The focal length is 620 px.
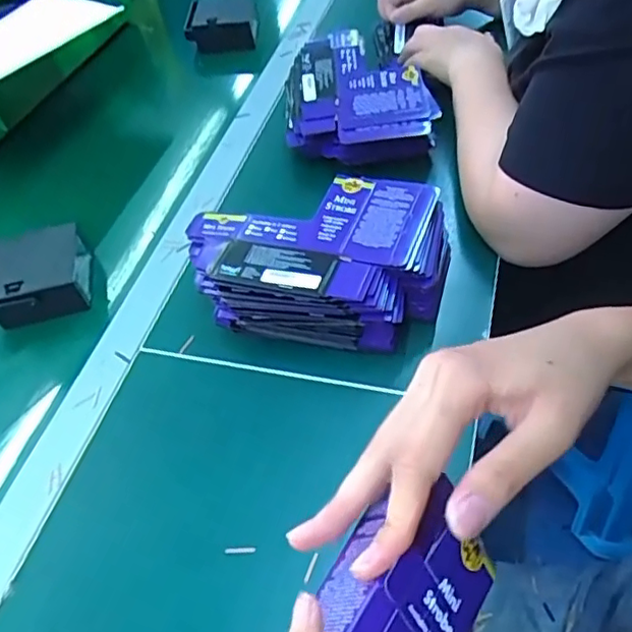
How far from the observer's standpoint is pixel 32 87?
795 mm

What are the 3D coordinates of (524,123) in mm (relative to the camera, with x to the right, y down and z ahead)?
(174, -160, 495)

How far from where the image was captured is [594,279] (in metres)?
0.641

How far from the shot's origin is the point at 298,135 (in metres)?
0.665

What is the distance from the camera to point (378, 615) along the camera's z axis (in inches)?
8.59

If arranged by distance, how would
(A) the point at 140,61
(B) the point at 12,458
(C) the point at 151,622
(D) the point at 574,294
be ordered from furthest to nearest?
(A) the point at 140,61 > (D) the point at 574,294 > (B) the point at 12,458 > (C) the point at 151,622

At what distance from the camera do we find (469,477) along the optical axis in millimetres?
227

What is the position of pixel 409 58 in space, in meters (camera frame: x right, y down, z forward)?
(0.112, -0.304, 0.711)

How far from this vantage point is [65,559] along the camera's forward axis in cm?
45.7

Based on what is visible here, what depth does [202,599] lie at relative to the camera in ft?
1.415

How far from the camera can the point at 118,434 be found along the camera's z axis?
517mm

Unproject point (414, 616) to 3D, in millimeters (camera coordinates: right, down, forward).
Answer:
(37, 109, 226)

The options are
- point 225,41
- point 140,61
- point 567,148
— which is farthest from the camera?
point 140,61

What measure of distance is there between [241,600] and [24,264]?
14.41 inches

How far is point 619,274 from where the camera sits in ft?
2.069

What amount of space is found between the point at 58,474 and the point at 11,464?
0.052 metres

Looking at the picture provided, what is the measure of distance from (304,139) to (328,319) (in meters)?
0.248

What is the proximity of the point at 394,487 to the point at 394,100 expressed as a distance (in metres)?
0.504

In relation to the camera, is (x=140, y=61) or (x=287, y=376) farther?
(x=140, y=61)

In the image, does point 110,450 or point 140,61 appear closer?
point 110,450

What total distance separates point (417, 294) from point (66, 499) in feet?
1.024

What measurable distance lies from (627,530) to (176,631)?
0.879m

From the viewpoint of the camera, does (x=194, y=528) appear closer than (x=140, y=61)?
Yes
